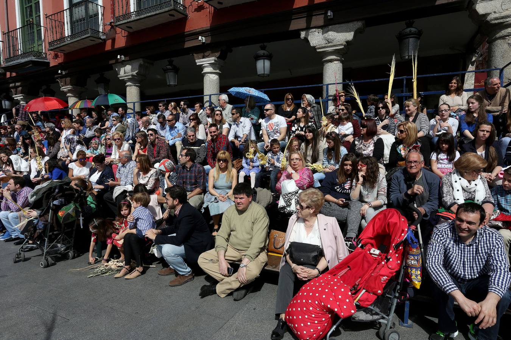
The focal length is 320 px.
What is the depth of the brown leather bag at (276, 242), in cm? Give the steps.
Opposite edges: (276, 230), (276, 253)
Physical size ≈ 31.8 cm
Size in pixels = 253 − 230 = 23 px
Depth = focal length × physical size / size in pixels = 320 × 31.8 / 23 = 442.4 cm
